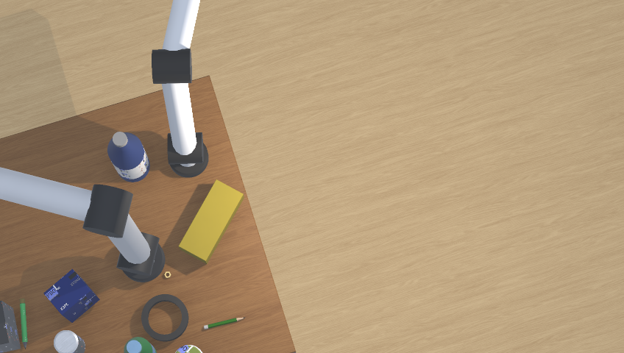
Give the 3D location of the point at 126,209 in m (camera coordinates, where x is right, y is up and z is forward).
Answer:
(-0.341, -0.060, 3.180)

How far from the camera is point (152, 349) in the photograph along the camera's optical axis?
3.703 meters

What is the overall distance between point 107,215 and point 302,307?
143.4cm

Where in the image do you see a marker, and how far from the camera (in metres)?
(23,322), 3.815 metres

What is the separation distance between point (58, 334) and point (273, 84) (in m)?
1.189

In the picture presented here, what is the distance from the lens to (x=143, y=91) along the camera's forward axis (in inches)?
181.82

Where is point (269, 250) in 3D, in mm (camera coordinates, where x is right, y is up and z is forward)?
(-111, -195, 4543)

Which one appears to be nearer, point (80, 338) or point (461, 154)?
point (80, 338)

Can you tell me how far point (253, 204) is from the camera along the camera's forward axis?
4.565 meters

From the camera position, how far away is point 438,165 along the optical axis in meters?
4.588

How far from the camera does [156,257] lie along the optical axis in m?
3.820

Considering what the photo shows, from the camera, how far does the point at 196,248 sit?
3806 mm

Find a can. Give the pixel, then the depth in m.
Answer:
[68,343], 3.685 m

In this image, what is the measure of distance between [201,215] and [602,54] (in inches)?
54.50

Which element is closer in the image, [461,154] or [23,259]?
[23,259]

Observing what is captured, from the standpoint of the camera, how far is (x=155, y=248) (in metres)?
3.727

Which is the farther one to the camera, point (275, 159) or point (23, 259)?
point (275, 159)

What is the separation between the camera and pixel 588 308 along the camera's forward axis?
452.3 centimetres

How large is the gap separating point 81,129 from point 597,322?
1492mm
